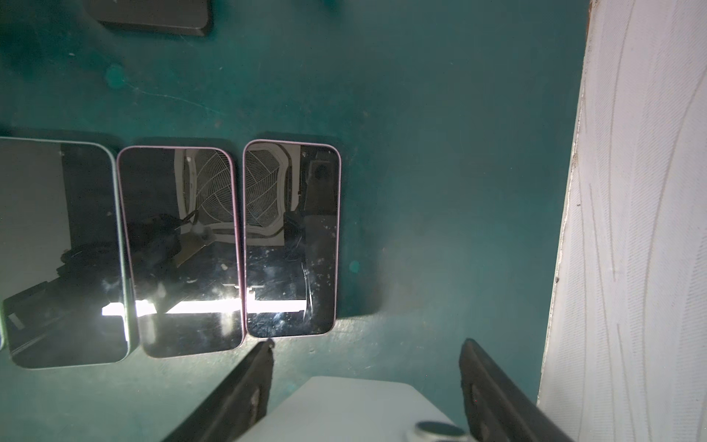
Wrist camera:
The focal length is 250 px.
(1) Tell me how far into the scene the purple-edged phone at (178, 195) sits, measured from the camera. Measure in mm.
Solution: The z-distance from the camera to the purple-edged phone at (178, 195) is 177 mm.
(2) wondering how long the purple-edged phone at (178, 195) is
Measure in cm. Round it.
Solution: The estimate for the length of the purple-edged phone at (178, 195) is 15 cm.
